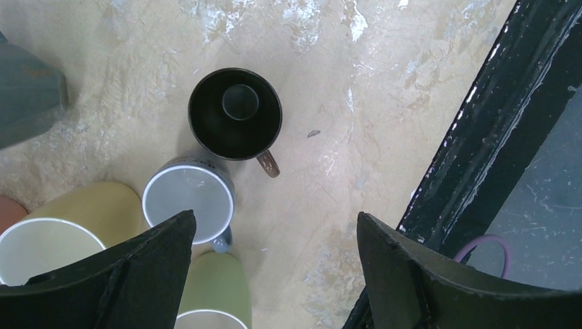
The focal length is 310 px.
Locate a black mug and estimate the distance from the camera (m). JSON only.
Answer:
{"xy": [234, 113], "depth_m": 0.301}

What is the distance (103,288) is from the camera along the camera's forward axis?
75 millimetres

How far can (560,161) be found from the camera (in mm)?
360

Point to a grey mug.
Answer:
(188,201)

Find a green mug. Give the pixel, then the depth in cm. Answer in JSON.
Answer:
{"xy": [213, 302], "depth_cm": 26.6}

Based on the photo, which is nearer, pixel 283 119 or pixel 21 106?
pixel 21 106

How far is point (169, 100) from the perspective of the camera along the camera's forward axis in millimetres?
296

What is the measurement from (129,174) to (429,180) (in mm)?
327

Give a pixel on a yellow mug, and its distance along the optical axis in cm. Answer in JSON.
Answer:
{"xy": [51, 241], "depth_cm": 25.5}

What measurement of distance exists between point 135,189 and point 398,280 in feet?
0.980

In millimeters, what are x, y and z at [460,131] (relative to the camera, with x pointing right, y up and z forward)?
(187, 37, 339)

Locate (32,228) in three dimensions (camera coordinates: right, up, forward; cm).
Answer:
(-19.2, -4.8, 22.7)

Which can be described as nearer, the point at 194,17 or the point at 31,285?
the point at 31,285

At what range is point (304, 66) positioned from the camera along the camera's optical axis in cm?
30.1

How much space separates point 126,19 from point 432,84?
29.9cm

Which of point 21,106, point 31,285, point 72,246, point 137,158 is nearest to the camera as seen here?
point 31,285

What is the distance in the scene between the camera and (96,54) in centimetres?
27.6

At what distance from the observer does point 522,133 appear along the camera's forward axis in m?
0.343

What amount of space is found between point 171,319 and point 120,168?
238 mm

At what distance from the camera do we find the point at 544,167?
360 millimetres

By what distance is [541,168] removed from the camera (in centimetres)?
36.0
